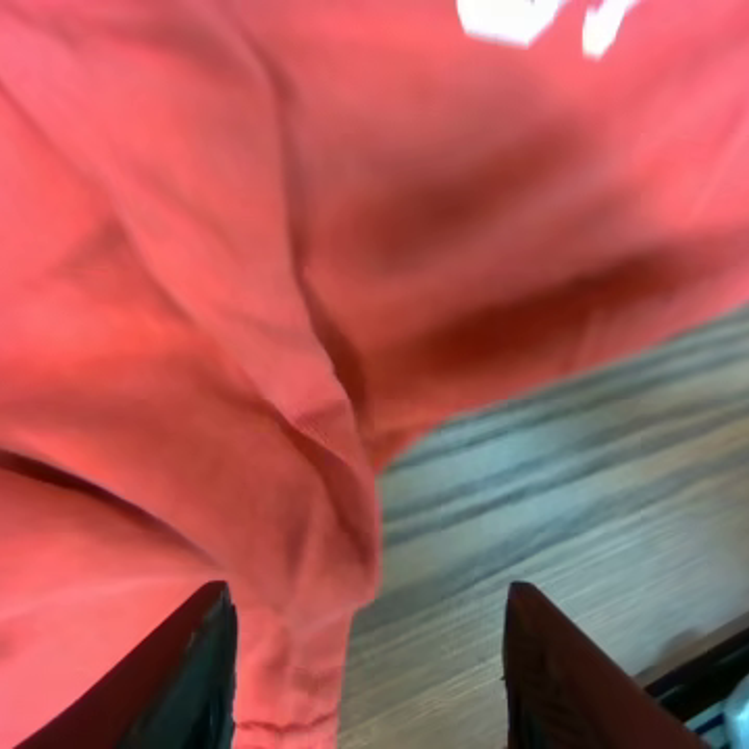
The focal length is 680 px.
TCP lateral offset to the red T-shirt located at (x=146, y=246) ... 3.8 centimeters left
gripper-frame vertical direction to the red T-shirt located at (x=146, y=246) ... up
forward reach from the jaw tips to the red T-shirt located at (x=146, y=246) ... 4.2 centimeters
